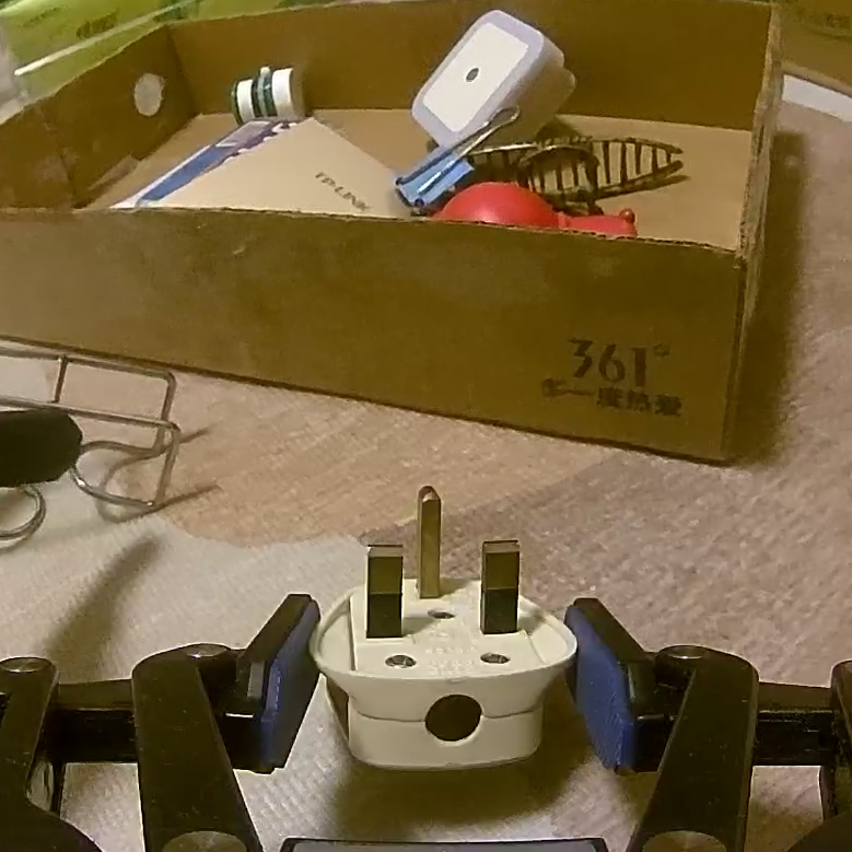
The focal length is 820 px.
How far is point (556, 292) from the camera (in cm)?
19.0
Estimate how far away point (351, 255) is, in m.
0.204
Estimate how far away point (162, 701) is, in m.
0.084
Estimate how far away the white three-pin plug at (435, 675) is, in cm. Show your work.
Physical size ≈ 4.3 cm
Edges: (379, 768), (516, 542)
Apparent size = √((516 − 379)² + (768 − 542)²) = 264 px
Depth = focal length × physical size / apparent size = 820 × 4.3 / 264 = 13.4 cm
